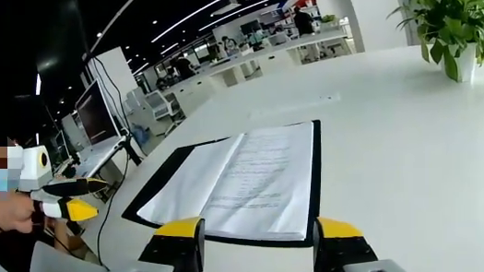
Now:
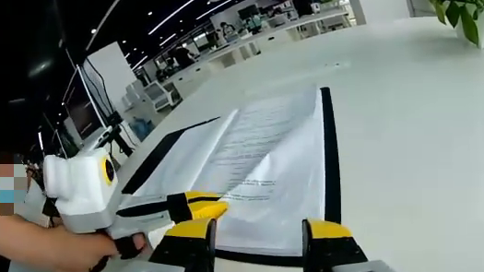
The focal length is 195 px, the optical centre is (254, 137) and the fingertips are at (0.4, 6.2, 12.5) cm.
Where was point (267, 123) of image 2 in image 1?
[270, 147]
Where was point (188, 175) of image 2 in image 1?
[205, 186]
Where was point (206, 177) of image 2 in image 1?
[221, 188]
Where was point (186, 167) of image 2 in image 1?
[202, 179]
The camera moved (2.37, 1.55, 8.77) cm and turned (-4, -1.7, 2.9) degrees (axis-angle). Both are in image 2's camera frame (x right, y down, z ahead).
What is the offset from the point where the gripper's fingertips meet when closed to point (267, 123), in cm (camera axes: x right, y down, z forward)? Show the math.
In image 1: (270, 147)
Lens distortion: small
Corrected for the turn = (270, 147) rotated by (4, 1.7, -2.9) degrees = (276, 132)
Disparity in x = 276 - 267 = 9 px, too small to triangulate
Depth ≈ 32.1 cm
Right of the camera ≈ 2.3 cm
Down from the camera ≈ -2.3 cm
Offset = (right, down, depth) - fingertips = (2.3, -2.3, 32.1) - (0.4, 6.2, 12.5) = (1.9, -8.5, 19.6) cm
Would closing now pinch that exact spot? no
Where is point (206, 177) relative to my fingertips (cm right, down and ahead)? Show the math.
In image 1: (221, 188)
Lens distortion: small
Corrected for the turn = (221, 188) rotated by (4, 1.7, -2.9) degrees = (230, 175)
Disparity in x = 230 - 206 = 24 px
Pixels from centre = 230 - 254 = -24 px
Depth = (focal length · move right - pixels from centre · move ahead) / disparity = (195 · 2.37 - (-24) · 8.77) / 24 = (462.15 - (-210.48)) / 24 = 672.63 / 24 = 28.0 cm
Right of the camera ≈ -7.2 cm
Down from the camera ≈ 6.0 cm
Offset = (right, down, depth) - fingertips = (-7.2, 6.0, 28.0) - (0.4, 6.2, 12.5) = (-7.6, -0.2, 15.5) cm
Would closing now pinch that exact spot? no
